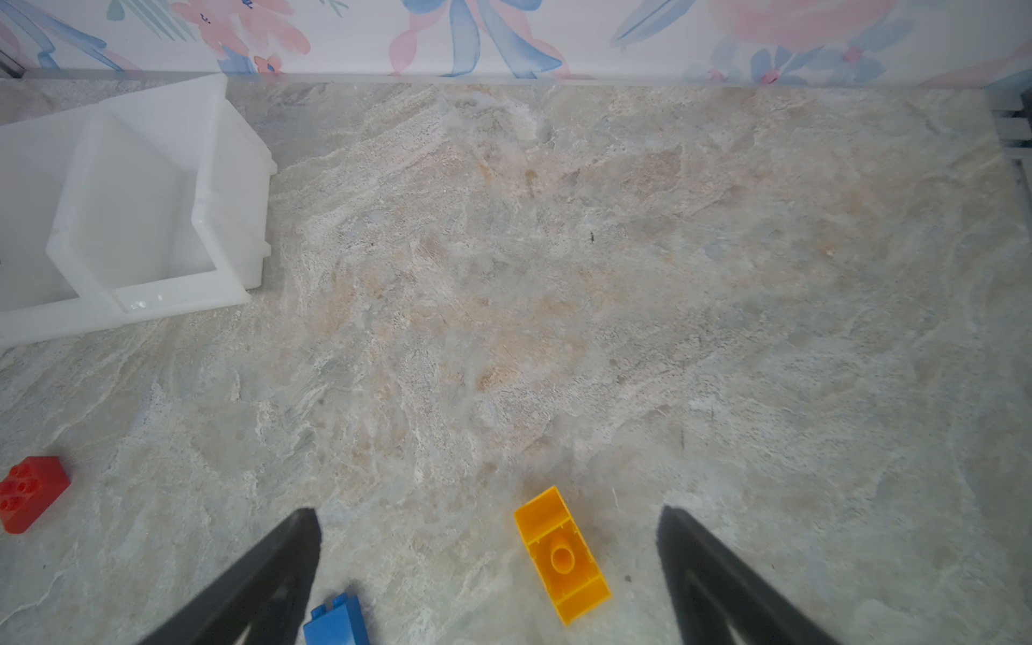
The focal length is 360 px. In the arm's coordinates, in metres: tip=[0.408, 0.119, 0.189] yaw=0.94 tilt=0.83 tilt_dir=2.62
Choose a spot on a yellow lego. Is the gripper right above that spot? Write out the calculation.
Yellow lego: pixel (567, 570)
Going straight down, the gripper lands at: (517, 491)
Gap right in the picture ≈ 0.029 m
Gap up in the picture ≈ -0.036 m
Picture right, in the arm's axes = (cos(yaw), sin(yaw)) = (cos(0.94), sin(0.94)) = (0.590, 0.808)
Picture up, in the arm's axes = (-sin(yaw), cos(yaw)) = (-0.808, 0.590)
Move = gap right * picture right + gap up * picture up = 0.029 * (0.590, 0.808) + (-0.036) * (-0.808, 0.590) = (0.046, 0.002) m
Target = tip + move = (0.408, 0.119) + (0.046, 0.002) = (0.454, 0.121) m
Length of the move = sqrt(0.046^2 + 0.002^2) = 0.046 m
Lined up (within 0.02 m)? 0.046 >= 0.02, so no
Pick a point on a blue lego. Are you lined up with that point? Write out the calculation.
Blue lego: pixel (338, 625)
Going straight down, the gripper lands at: (517, 491)
Gap right in the picture ≈ -0.117 m
Gap up in the picture ≈ -0.073 m
Picture right, in the arm's axes = (cos(yaw), sin(yaw)) = (cos(0.94), sin(0.94)) = (0.590, 0.808)
Picture up, in the arm's axes = (-sin(yaw), cos(yaw)) = (-0.808, 0.590)
Move = gap right * picture right + gap up * picture up = -0.117 * (0.590, 0.808) + (-0.073) * (-0.808, 0.590) = (-0.010, -0.138) m
Target = tip + move = (0.408, 0.119) + (-0.010, -0.138) = (0.398, -0.019) m
Length of the move = sqrt((-0.010)^2 + (-0.138)^2) = 0.138 m
Lined up (within 0.02 m)? 0.138 >= 0.02, so no
